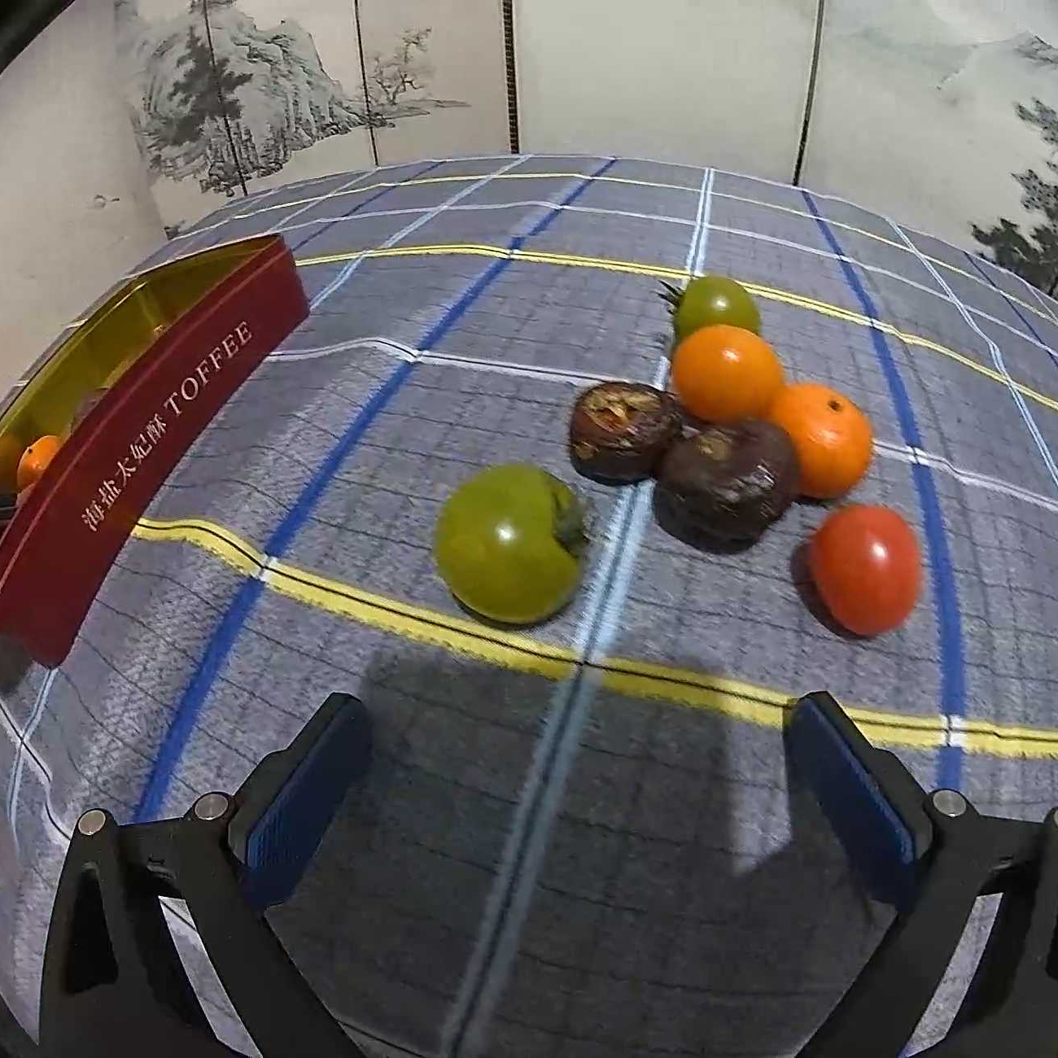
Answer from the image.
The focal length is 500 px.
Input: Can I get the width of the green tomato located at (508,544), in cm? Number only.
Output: 3.5
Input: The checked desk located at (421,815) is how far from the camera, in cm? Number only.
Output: 9.9
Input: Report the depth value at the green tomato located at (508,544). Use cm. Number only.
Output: 10.7
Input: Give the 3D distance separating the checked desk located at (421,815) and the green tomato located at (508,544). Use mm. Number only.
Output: 66
